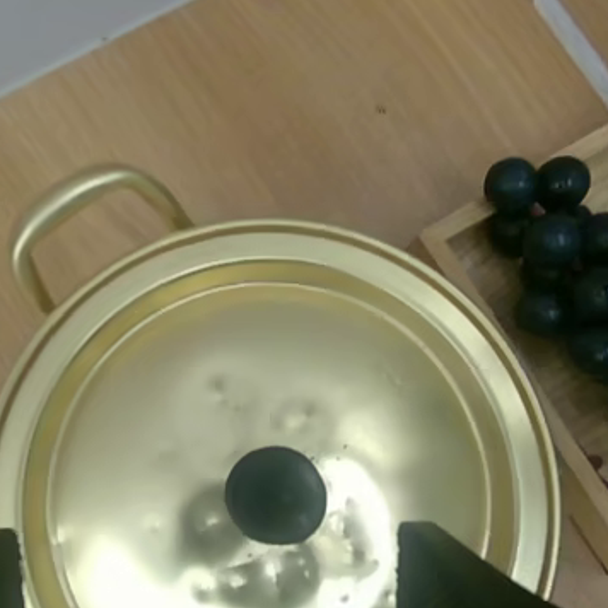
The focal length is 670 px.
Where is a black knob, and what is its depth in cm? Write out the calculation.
Location: (277, 497)
Opposite edges: (226, 496), (325, 496)
Size in the image = 325 - 226 = 99 px
True size ≈ 2.6 cm
Depth = focal length · true size / size in the image = 670 · 2.6 / 99 = 17.6 cm
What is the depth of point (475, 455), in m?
0.21
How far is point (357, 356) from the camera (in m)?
0.21
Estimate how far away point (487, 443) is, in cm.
20.7
